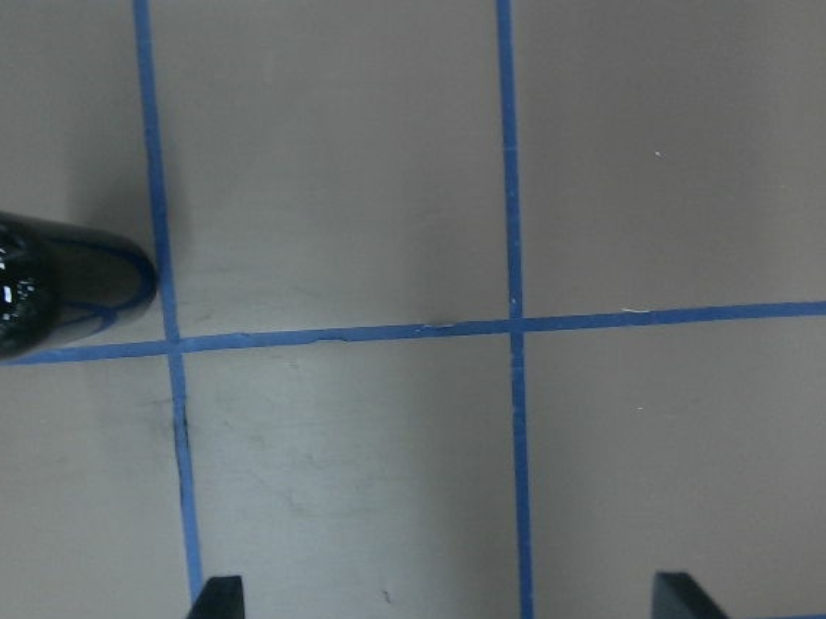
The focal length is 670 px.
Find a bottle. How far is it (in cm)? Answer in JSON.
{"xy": [16, 285], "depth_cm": 30.0}
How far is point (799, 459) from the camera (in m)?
0.491
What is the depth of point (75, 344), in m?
0.465
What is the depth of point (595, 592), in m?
0.498
